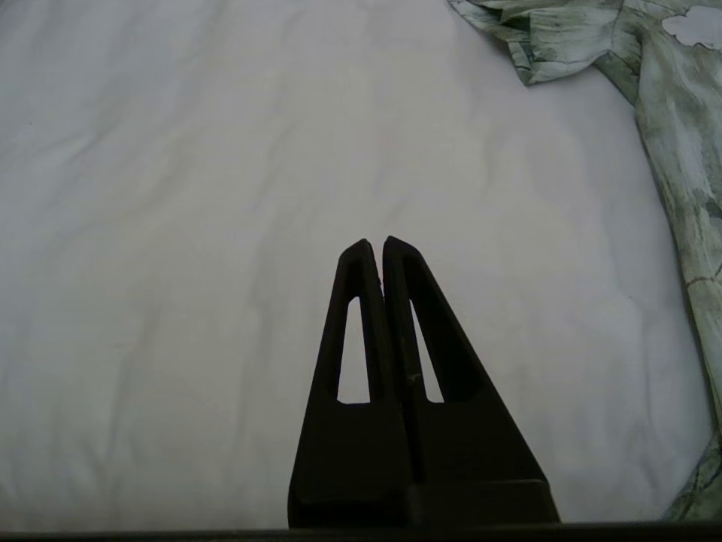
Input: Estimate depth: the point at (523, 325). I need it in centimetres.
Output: 25.7 cm
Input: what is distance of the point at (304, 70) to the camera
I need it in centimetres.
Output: 36.3 cm
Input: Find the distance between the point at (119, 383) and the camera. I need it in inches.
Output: 10.3 in
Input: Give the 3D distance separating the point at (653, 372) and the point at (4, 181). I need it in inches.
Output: 16.4 in
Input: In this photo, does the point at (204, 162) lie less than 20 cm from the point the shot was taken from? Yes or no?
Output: no
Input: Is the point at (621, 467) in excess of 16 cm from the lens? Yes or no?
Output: yes
